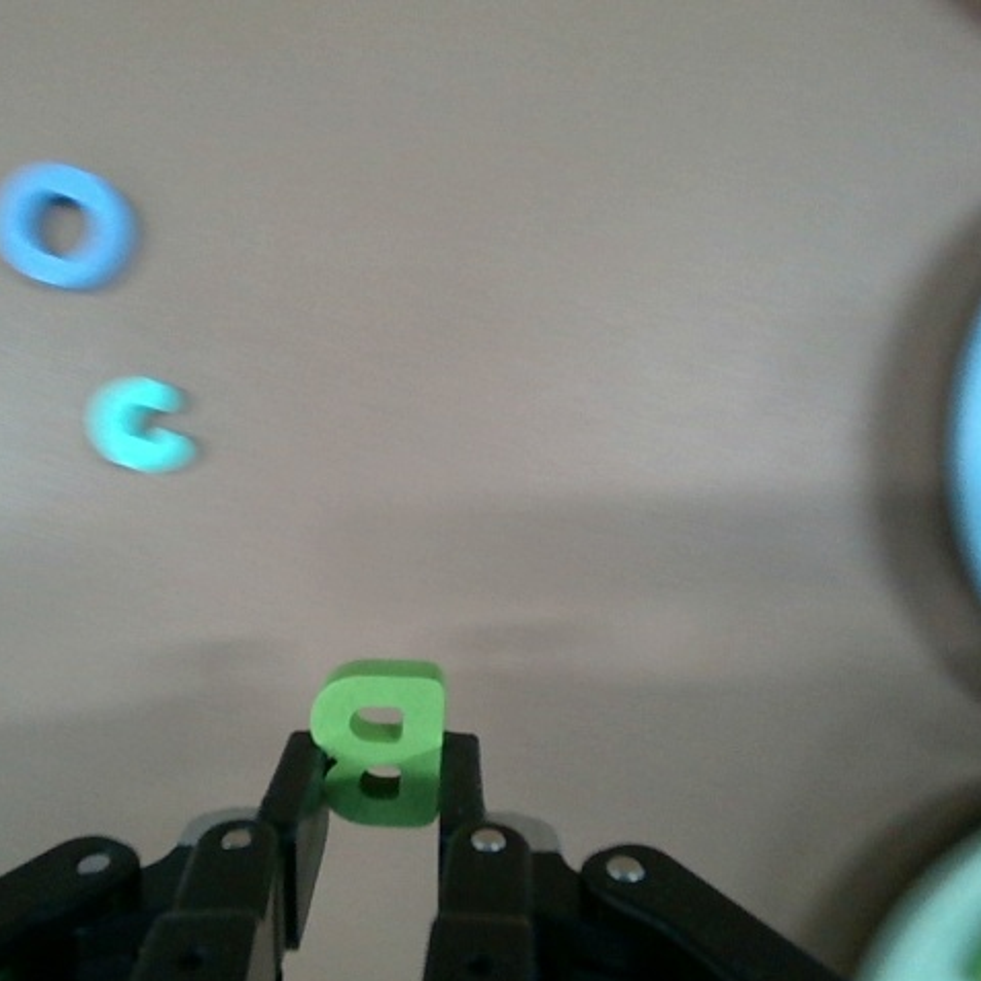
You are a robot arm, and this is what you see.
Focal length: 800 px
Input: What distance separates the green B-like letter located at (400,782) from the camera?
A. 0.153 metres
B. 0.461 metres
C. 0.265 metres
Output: A. 0.153 metres
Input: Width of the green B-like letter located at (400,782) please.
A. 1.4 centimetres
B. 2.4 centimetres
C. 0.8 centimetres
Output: B. 2.4 centimetres
